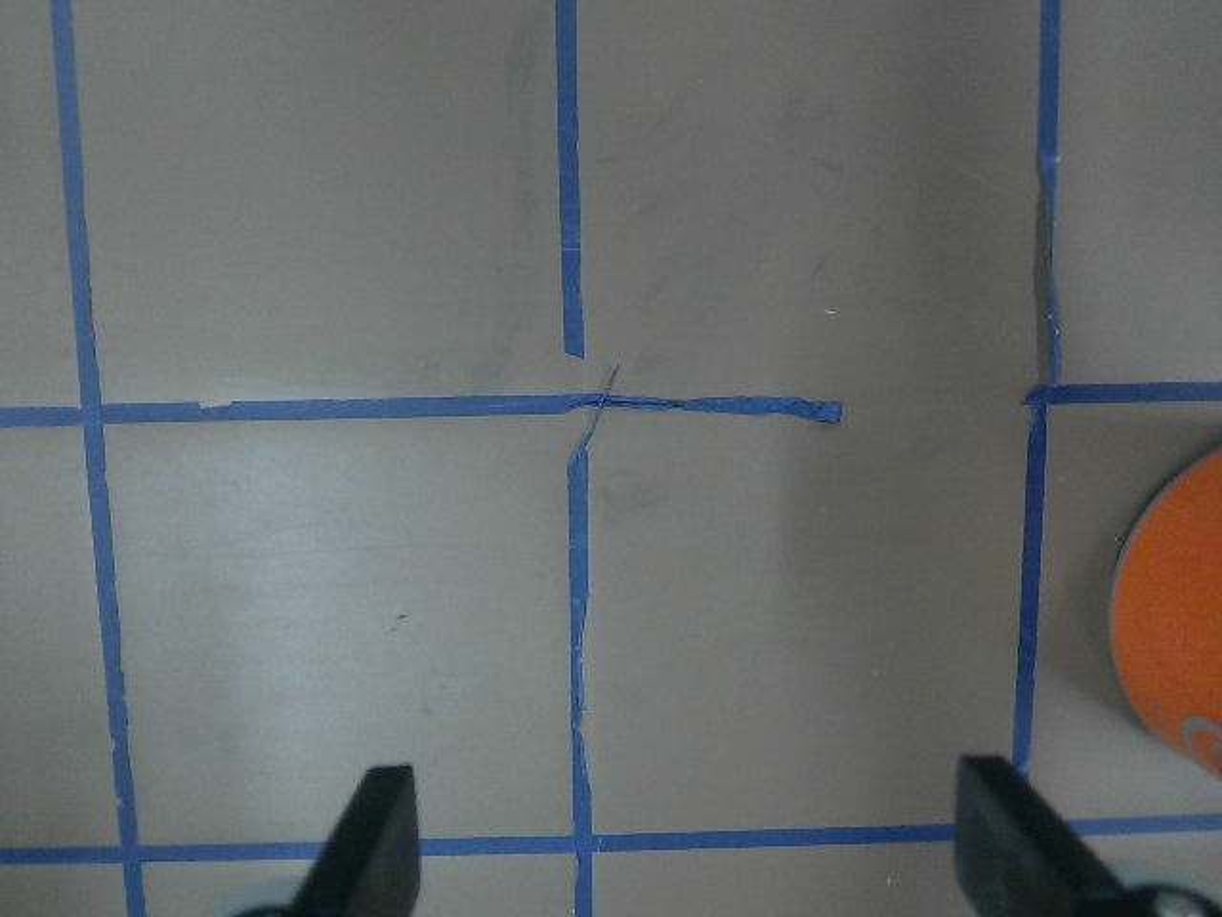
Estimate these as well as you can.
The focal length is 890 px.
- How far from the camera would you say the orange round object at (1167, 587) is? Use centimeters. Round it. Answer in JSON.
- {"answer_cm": 42}
